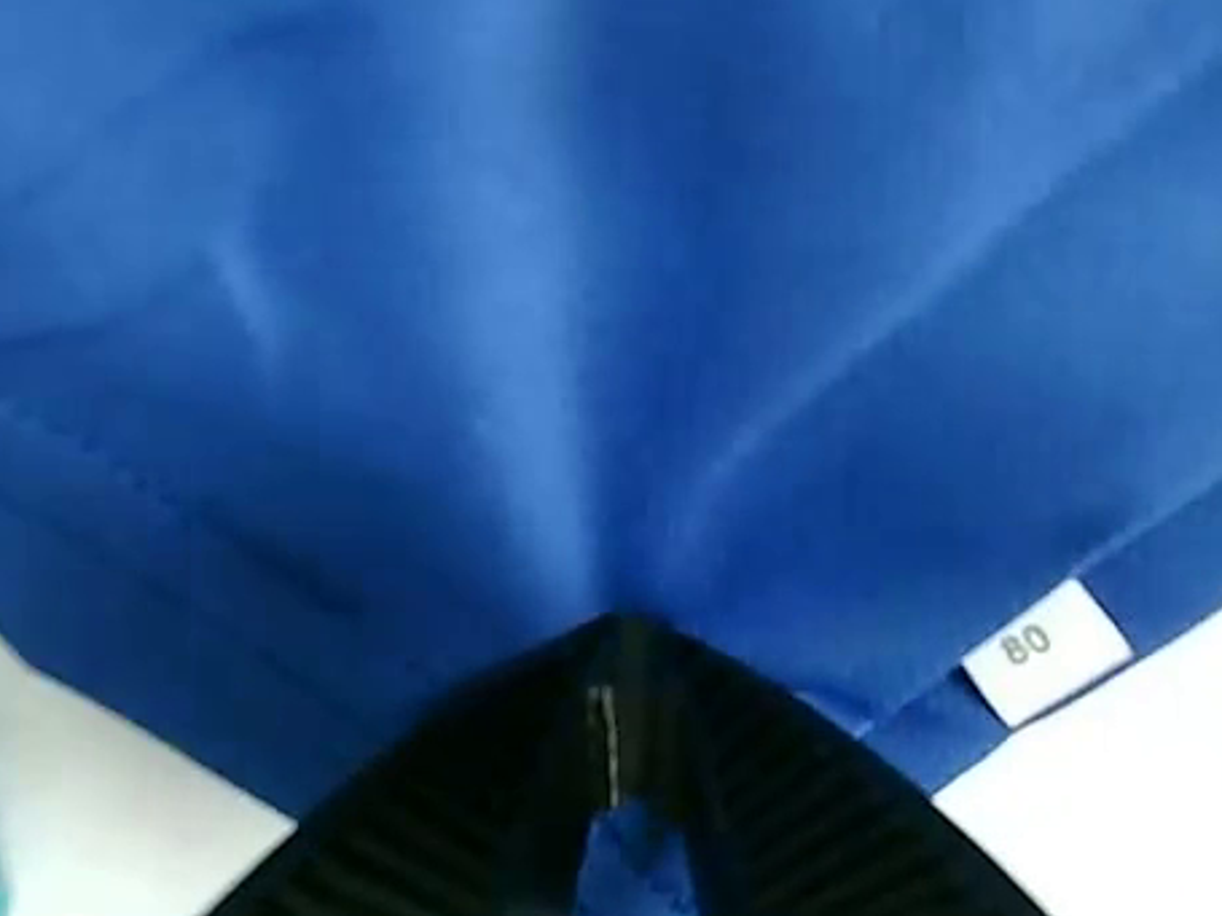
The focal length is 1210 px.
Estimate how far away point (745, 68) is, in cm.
10.2
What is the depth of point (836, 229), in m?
0.109
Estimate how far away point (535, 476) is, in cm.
11.6
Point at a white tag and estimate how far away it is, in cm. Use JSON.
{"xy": [1040, 648], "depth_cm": 13.0}
